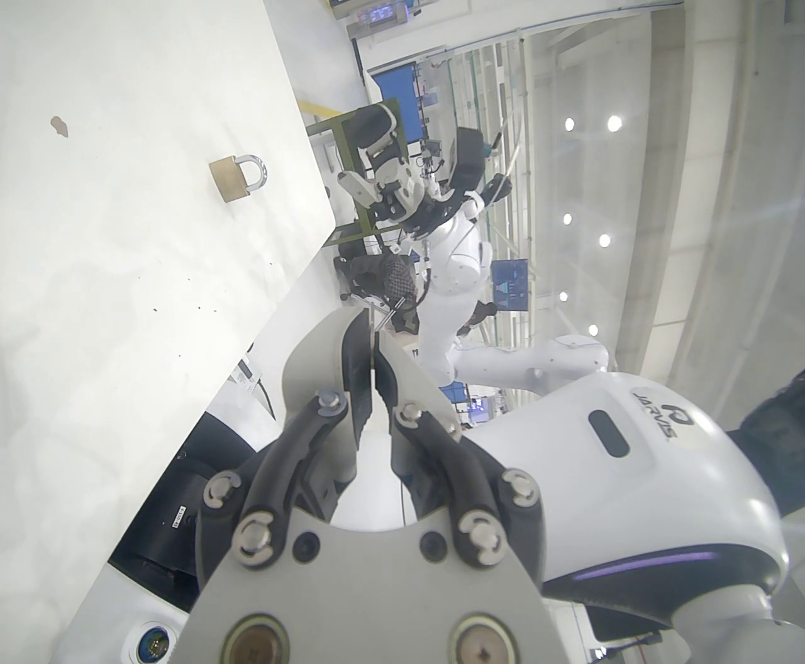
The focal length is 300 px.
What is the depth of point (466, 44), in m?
3.824
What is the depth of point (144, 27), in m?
0.260
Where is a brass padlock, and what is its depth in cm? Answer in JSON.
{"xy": [230, 180], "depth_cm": 34.4}
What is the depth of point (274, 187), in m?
0.482
